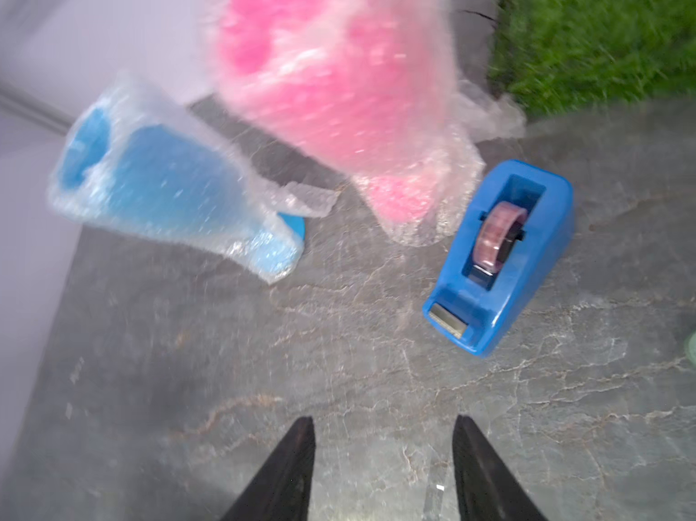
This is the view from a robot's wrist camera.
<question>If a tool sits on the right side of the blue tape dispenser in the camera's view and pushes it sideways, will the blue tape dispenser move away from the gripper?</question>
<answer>no</answer>
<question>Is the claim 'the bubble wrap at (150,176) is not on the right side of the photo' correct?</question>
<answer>yes</answer>
